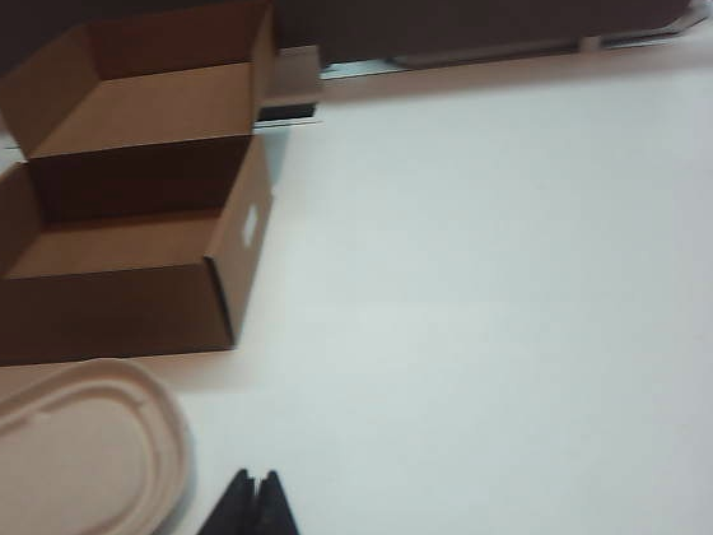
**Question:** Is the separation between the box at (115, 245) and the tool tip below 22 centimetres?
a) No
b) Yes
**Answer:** a) No

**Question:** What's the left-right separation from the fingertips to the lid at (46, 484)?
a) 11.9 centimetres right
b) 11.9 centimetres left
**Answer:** b) 11.9 centimetres left

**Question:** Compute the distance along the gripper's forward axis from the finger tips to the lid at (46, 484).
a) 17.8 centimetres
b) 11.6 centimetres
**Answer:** b) 11.6 centimetres

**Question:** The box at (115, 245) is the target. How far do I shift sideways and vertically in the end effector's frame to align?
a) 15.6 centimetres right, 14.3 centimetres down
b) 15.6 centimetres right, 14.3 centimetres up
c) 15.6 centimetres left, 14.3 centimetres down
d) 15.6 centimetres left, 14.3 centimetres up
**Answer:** c) 15.6 centimetres left, 14.3 centimetres down

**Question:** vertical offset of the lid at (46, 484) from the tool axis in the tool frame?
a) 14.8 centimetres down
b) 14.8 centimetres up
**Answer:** a) 14.8 centimetres down

